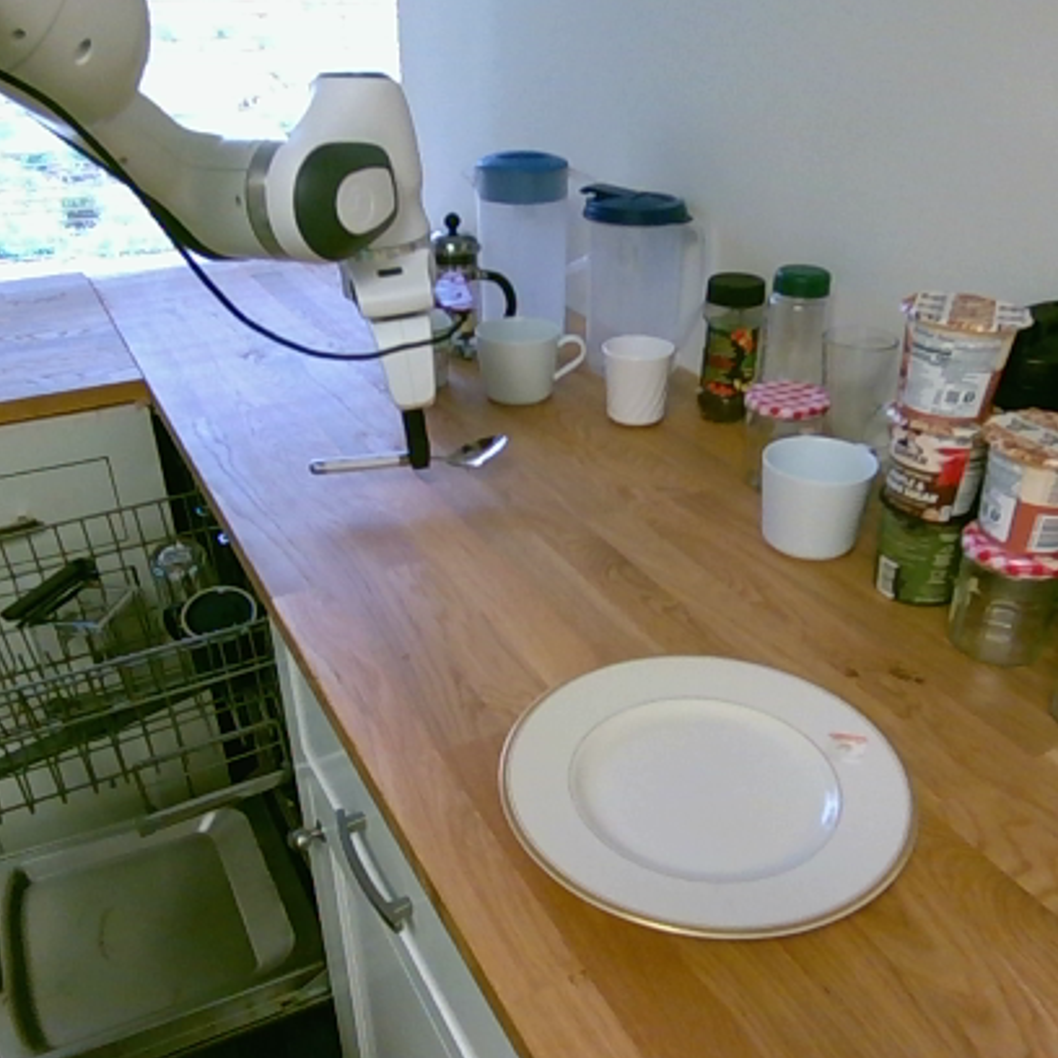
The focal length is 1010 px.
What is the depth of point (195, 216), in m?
0.797
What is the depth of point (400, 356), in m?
0.853
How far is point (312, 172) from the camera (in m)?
0.746
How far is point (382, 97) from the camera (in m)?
0.800
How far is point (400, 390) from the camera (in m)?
0.866
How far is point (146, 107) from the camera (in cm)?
73.6
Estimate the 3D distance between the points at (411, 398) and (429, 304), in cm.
7.9
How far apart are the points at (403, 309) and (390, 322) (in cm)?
1.7
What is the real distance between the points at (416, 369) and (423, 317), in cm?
4.3
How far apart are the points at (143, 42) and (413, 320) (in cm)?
30.0
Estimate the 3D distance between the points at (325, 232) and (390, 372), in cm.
12.9
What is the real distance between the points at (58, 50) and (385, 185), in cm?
28.0
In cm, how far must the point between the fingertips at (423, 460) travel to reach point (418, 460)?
1.3
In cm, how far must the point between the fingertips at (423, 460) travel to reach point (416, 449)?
2.3
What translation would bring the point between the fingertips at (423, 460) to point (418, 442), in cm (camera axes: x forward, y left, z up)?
-2.6, 0.2, 1.4
